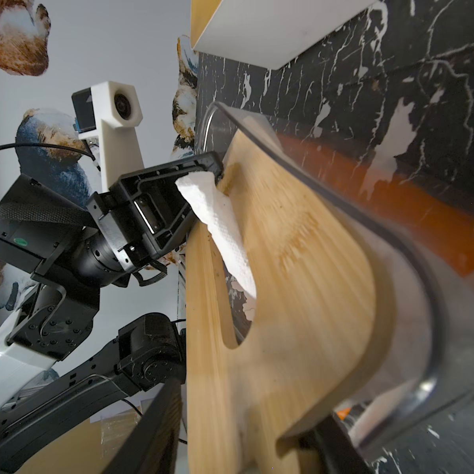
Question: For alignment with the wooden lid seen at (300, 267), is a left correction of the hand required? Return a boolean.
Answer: False

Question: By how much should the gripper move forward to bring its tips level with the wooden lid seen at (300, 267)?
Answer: Around 0.5 inches to go.

